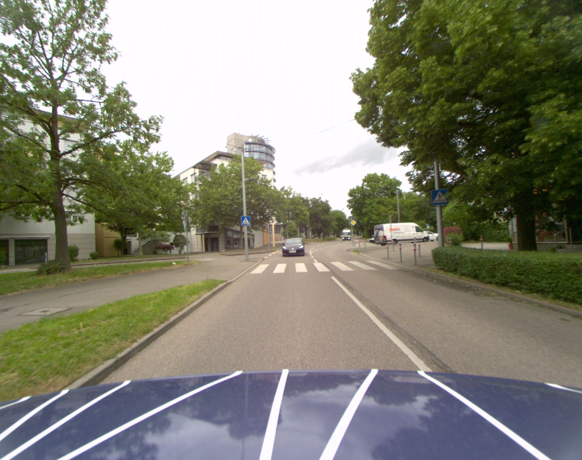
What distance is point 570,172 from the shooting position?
5.22 m

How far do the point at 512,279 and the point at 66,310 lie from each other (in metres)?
10.5

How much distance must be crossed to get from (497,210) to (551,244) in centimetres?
868

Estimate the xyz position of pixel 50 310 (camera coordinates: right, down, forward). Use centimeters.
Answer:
(-579, 193, 617)

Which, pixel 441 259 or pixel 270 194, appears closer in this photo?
pixel 441 259

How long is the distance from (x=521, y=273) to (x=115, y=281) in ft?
42.4

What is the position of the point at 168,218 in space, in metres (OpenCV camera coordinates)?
(-13.57, -1.18, 28.93)

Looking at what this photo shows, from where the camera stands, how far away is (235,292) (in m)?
8.01

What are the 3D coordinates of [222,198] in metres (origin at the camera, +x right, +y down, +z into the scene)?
(-8.76, -4.02, 33.45)

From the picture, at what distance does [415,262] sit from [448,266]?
16.3 feet

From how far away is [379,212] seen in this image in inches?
2095

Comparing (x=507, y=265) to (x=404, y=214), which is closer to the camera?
(x=507, y=265)

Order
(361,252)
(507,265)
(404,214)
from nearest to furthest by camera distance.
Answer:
(507,265) → (361,252) → (404,214)

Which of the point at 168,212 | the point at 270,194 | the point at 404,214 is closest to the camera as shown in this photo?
the point at 168,212

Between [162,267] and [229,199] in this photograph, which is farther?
[229,199]

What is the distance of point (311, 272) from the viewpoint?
39.0ft

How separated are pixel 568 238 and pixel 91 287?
64.5ft

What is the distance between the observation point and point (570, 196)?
555cm

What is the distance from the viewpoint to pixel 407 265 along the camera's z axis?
506 inches

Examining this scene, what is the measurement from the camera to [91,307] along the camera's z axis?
6.43 m

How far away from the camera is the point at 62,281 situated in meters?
9.63

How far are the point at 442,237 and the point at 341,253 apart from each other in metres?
10.3

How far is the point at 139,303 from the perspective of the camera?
20.0 ft
